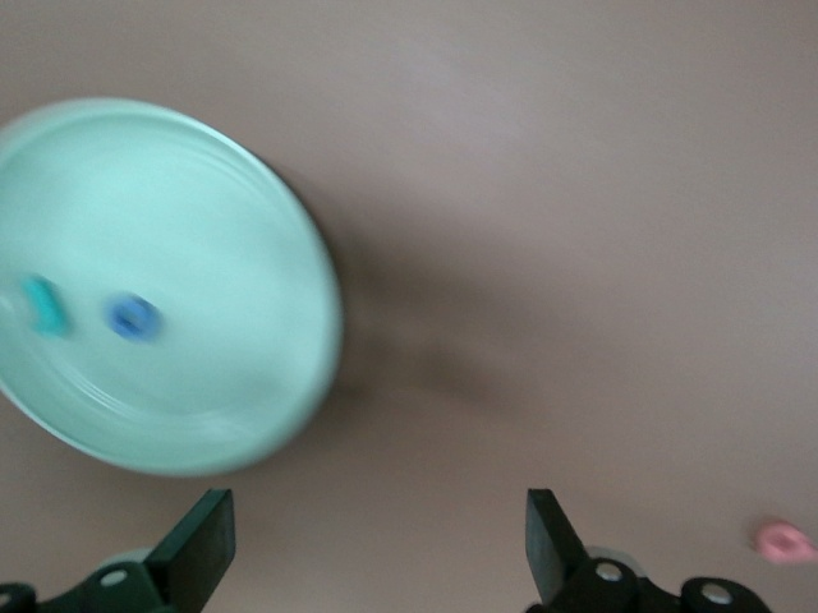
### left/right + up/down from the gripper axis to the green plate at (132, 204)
14.0 centimetres left and 11.0 centimetres up

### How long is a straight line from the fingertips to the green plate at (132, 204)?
20.8 centimetres

